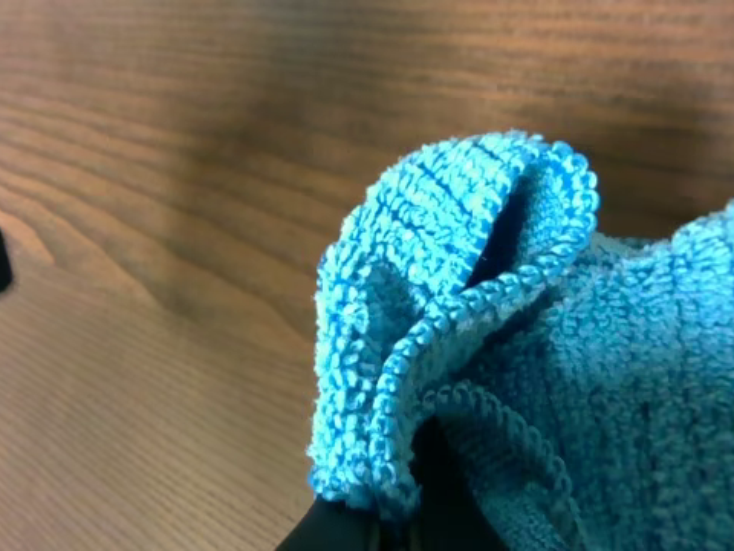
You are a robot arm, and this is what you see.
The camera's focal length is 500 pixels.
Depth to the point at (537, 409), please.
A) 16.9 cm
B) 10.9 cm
B) 10.9 cm
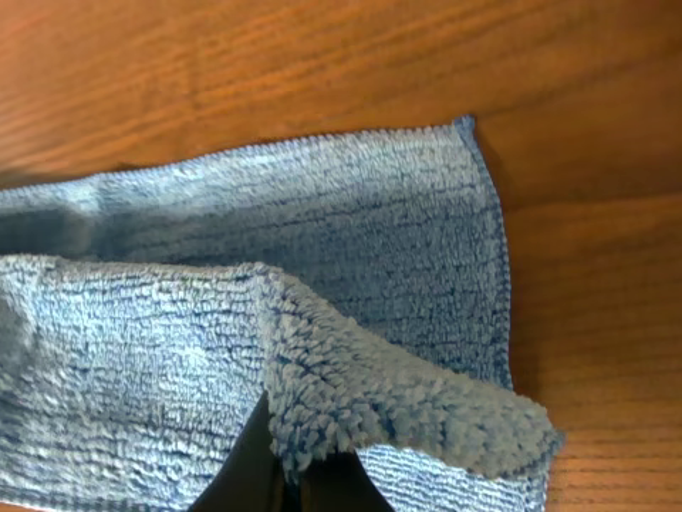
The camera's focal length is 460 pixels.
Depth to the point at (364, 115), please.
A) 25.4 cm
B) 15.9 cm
B) 15.9 cm
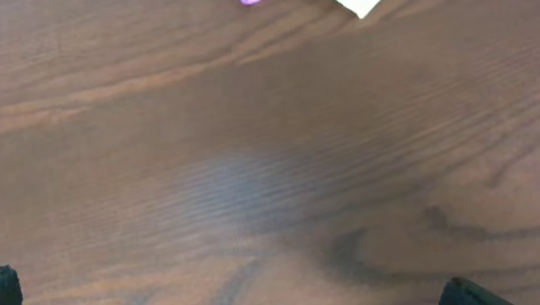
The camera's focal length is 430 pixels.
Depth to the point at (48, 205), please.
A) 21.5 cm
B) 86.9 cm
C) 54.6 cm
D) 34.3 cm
D) 34.3 cm
